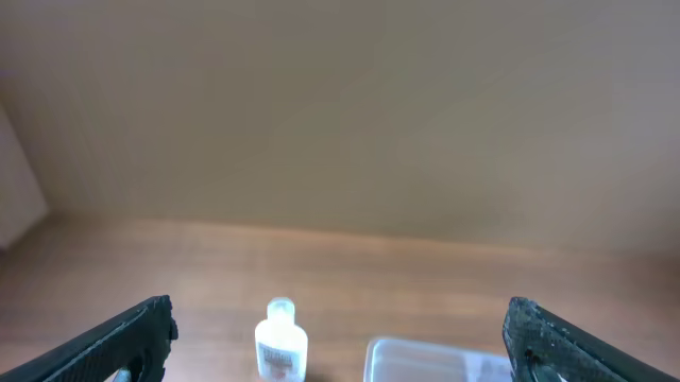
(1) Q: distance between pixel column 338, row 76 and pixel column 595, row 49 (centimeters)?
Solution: about 37.5cm
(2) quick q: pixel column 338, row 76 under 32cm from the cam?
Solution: no
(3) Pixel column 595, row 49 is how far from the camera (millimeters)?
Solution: about 493mm
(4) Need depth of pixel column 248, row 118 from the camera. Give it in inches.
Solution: about 22.4in
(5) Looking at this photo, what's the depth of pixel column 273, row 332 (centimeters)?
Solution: about 38.0cm
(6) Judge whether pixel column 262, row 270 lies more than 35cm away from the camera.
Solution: yes
